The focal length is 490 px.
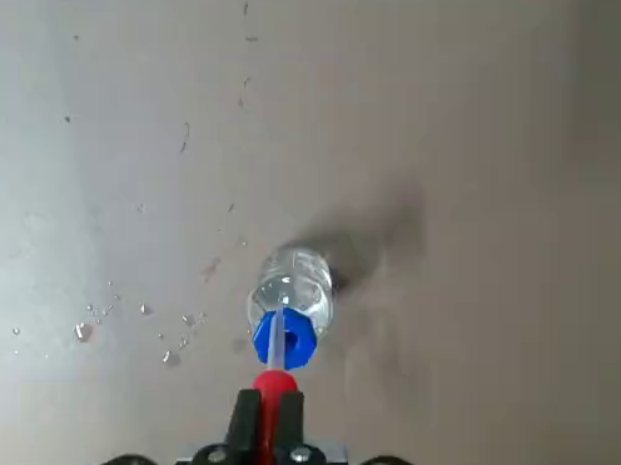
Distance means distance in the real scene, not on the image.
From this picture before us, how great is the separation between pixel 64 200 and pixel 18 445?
23.3 cm

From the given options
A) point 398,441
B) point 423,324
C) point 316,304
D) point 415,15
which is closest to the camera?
point 316,304

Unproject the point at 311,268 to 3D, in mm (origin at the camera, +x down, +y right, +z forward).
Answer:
(24, 0, 329)

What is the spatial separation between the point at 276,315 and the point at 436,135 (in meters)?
0.180

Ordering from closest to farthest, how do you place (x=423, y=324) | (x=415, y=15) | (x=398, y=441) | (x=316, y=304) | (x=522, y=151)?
(x=316, y=304)
(x=415, y=15)
(x=522, y=151)
(x=423, y=324)
(x=398, y=441)

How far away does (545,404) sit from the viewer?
0.403m

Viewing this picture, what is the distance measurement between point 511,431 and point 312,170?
28.1 centimetres

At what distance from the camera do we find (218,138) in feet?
1.135

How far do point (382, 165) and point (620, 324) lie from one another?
0.755 ft

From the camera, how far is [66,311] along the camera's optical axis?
38.1cm

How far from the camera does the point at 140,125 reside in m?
0.344

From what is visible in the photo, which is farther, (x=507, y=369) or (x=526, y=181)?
(x=507, y=369)

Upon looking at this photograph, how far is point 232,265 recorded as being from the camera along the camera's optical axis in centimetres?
37.1

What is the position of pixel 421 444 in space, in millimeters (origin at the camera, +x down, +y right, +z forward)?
(183, 96, 415)

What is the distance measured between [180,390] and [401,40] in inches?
12.60

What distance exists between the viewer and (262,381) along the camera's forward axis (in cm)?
15.9

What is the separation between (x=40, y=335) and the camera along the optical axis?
15.25 inches

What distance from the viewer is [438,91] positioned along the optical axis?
33.7 centimetres

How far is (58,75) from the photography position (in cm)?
33.5

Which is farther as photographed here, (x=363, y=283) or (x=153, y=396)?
(x=153, y=396)

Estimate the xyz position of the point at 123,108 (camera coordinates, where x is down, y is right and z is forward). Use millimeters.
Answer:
(-88, -132, 340)

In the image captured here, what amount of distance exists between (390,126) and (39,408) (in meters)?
0.372
